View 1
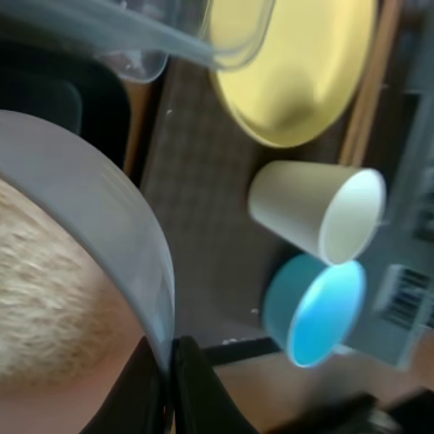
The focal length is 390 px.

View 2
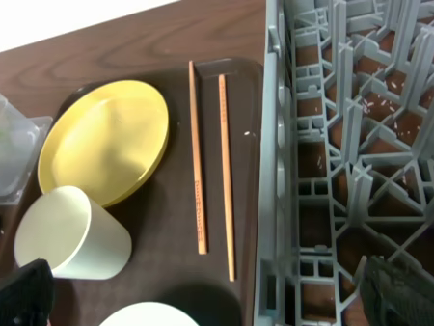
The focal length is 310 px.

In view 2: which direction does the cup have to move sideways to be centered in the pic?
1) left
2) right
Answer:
2
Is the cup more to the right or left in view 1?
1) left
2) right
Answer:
2
